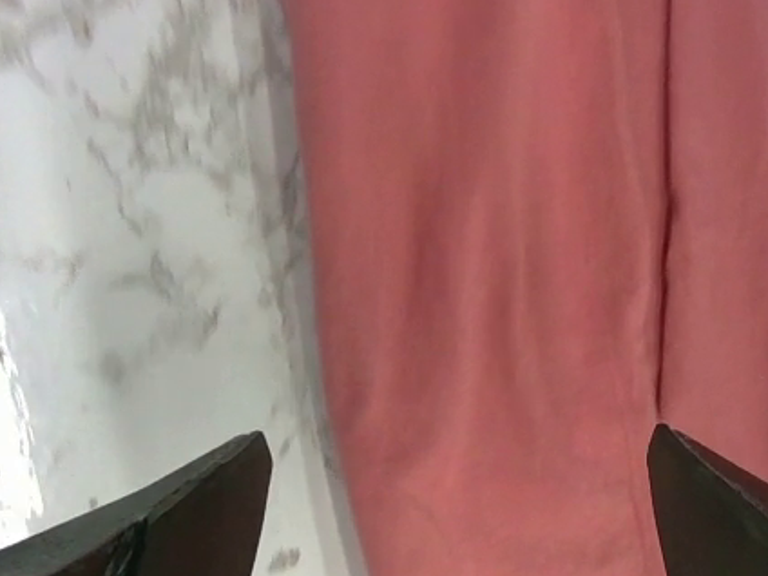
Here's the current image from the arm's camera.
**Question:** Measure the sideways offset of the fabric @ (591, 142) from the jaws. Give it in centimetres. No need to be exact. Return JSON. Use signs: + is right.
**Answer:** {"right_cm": 5}

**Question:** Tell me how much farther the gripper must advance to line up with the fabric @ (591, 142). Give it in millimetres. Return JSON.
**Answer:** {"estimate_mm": 134}

